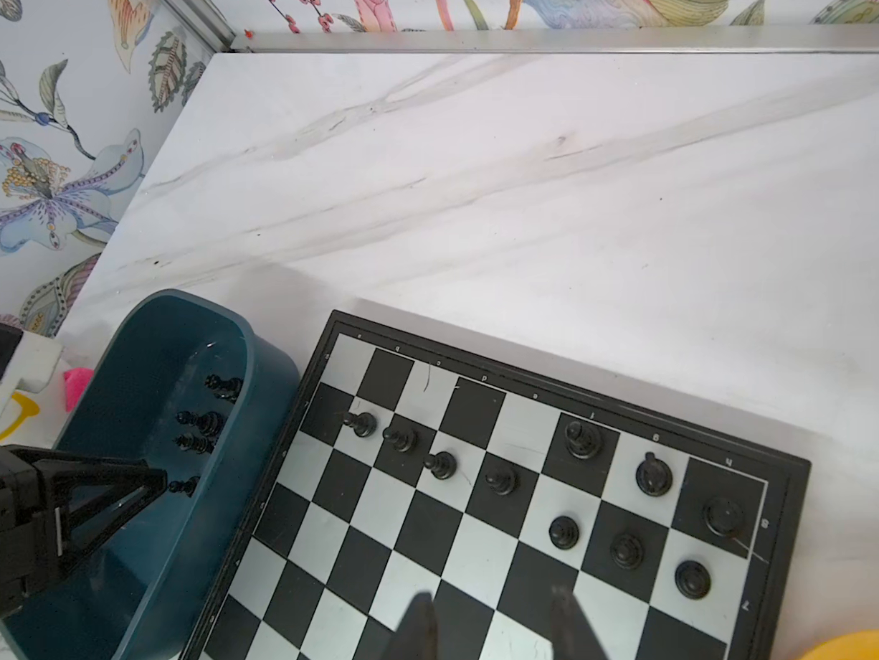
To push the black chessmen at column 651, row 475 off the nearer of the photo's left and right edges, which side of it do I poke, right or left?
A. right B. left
B
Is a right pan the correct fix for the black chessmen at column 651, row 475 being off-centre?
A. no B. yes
B
